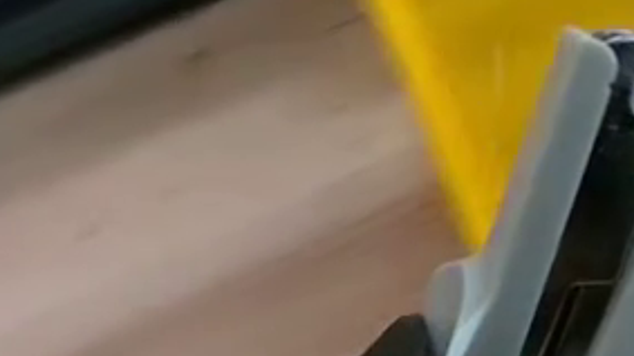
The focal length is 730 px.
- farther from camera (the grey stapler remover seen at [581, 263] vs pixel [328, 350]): pixel [328, 350]
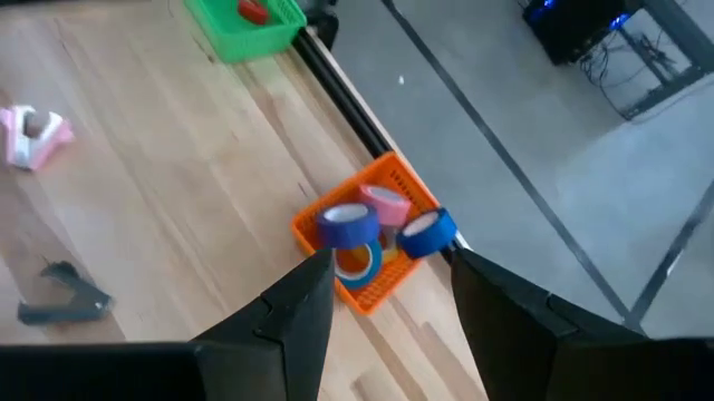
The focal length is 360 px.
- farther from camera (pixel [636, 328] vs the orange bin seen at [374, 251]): pixel [636, 328]
